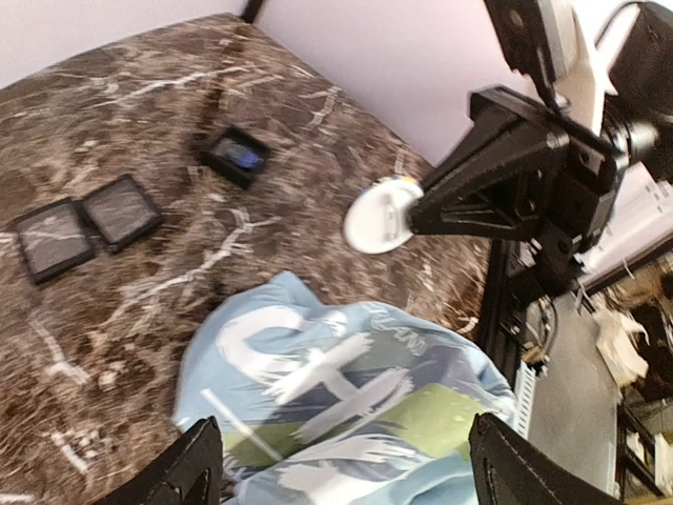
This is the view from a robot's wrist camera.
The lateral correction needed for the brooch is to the right.
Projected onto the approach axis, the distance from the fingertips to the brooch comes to 3.7 inches.
